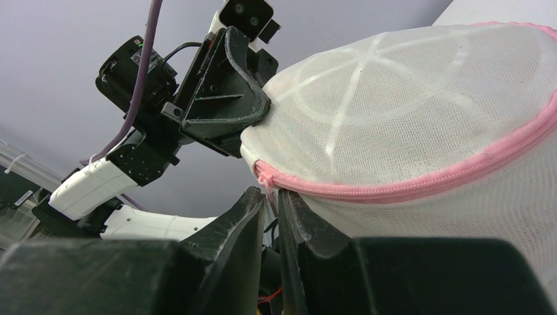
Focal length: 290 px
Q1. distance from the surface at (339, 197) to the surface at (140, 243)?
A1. Best guess: 0.099 m.

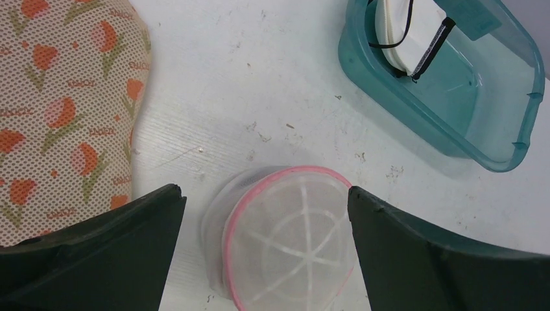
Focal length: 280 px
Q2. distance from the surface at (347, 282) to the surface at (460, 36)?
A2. Best guess: 0.463 m.

